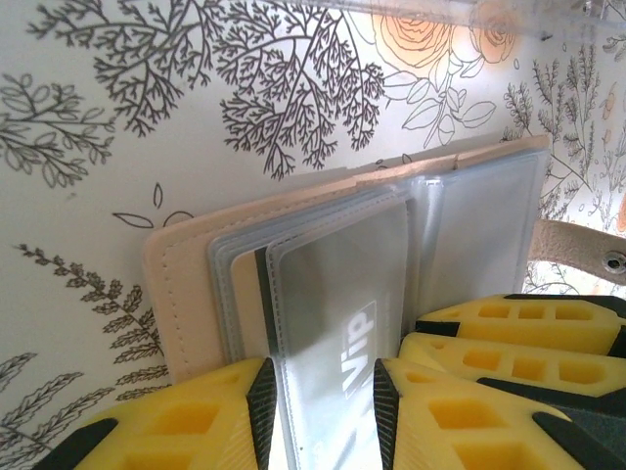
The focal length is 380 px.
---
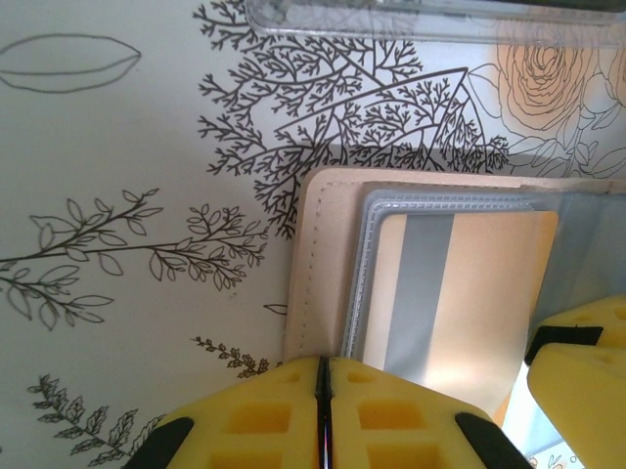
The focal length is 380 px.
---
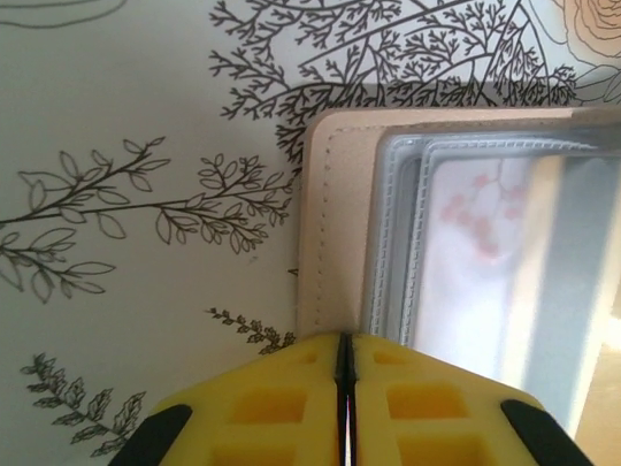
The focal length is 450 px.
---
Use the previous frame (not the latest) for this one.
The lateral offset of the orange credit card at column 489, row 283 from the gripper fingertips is 4.4 centimeters right.
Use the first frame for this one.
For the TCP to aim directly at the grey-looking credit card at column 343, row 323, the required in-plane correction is 0.6 centimeters right and 0.2 centimeters up.
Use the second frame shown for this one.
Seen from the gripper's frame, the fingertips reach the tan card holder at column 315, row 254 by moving 0.2 centimeters left, 3.2 centimeters up and 0.3 centimeters forward.
